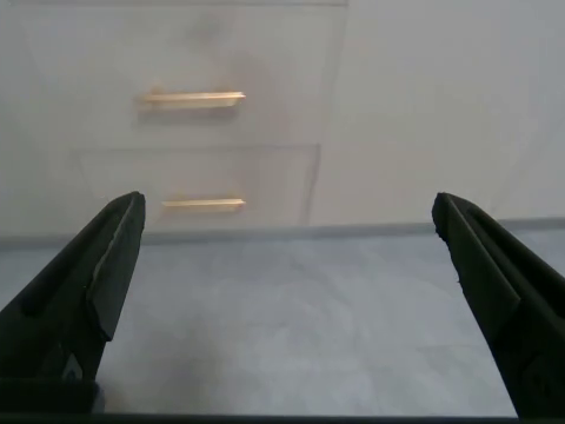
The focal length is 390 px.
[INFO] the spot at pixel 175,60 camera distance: 536 millimeters
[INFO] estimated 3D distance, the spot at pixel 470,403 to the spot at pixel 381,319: 208 millimeters
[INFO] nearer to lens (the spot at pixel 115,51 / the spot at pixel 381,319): The spot at pixel 115,51
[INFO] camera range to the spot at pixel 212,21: 502 millimeters
